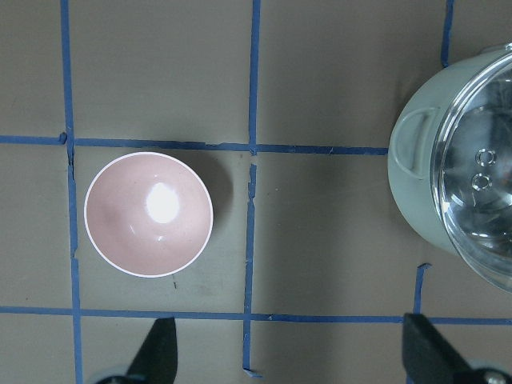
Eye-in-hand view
(1) Teleop check — nudging the hand 0.23 m forward, would it still be short of the pink bowl near (148, 211)?
Solution: Yep.
(2) Determine the left-right offset of the pink bowl near (148, 211) from the fingertips.
Solution: 0.158 m left.
